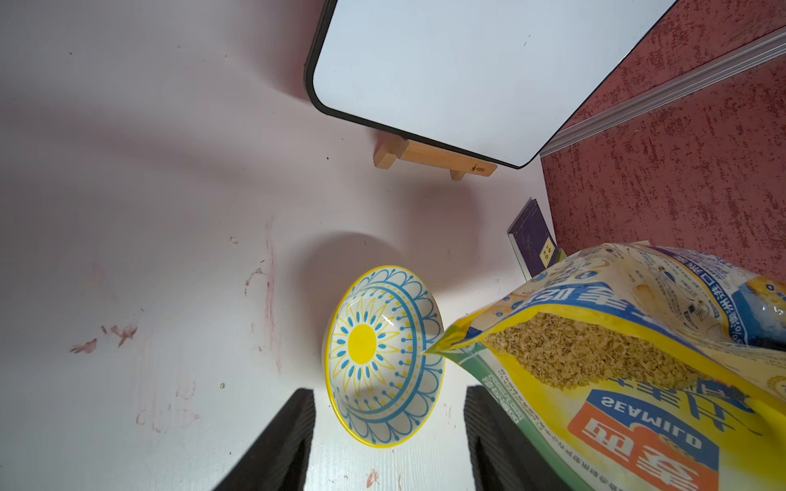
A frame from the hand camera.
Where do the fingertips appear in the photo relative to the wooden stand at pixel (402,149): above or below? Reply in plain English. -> In the photo, the fingertips are below the wooden stand at pixel (402,149).
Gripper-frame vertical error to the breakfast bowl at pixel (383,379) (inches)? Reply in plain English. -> The TCP, moving up or down in the gripper's own frame to center on the breakfast bowl at pixel (383,379), needs to go 5 inches down.
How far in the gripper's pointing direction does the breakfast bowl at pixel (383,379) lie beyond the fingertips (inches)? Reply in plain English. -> Moving straight along its axis, the tool tip reaches the level of the breakfast bowl at pixel (383,379) after 4 inches.
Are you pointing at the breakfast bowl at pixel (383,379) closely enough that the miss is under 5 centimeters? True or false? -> false
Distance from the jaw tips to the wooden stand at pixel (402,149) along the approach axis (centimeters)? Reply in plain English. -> In the gripper's forward direction, the gap from the tips to the wooden stand at pixel (402,149) measures 22 centimeters.
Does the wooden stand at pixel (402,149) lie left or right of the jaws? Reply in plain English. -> In the photo, the wooden stand at pixel (402,149) is found to the right of the gripper.
